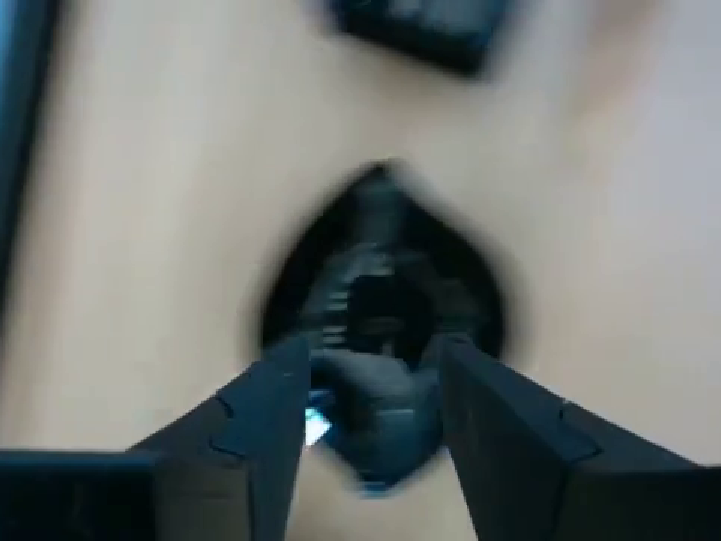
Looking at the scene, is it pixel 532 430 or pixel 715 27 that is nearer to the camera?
pixel 532 430

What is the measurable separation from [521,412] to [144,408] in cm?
20.0

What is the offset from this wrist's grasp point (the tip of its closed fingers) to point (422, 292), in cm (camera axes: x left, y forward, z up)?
(-2.0, 6.7, 1.2)

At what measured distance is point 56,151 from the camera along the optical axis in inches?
8.29

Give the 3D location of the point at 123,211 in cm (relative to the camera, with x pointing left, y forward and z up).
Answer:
(10.4, 20.7, 2.6)

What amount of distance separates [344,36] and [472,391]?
14.8 centimetres

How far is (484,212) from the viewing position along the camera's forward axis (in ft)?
0.611

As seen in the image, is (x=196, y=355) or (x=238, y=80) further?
(x=196, y=355)

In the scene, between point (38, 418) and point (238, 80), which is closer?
point (238, 80)

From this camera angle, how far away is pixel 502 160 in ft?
0.595

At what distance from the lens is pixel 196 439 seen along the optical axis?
6.0 cm

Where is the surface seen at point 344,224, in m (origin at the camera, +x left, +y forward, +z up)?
(0.006, 0.179, 0.017)

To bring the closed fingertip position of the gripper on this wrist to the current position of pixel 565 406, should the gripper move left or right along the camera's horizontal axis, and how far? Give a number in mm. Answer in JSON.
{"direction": "right", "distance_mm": 28}

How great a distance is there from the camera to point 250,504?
5.9cm

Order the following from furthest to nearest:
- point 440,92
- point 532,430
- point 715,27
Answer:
point 715,27 > point 440,92 > point 532,430

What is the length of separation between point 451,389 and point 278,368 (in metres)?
0.033

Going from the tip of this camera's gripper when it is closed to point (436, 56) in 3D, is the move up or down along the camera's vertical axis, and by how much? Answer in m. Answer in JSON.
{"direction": "up", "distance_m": 0.095}

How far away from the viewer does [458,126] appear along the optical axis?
0.589ft

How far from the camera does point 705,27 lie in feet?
0.699

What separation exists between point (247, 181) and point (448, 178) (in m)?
0.079

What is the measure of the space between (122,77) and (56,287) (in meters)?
0.103

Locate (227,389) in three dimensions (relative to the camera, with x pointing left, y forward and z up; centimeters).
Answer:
(2.1, 7.5, -1.9)

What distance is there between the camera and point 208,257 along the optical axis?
0.676 ft

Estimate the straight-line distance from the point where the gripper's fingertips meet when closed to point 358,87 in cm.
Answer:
11.4

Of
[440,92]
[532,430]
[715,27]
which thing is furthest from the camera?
[715,27]

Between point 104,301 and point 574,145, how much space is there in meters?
0.224

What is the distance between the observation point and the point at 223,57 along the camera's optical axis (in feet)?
0.609
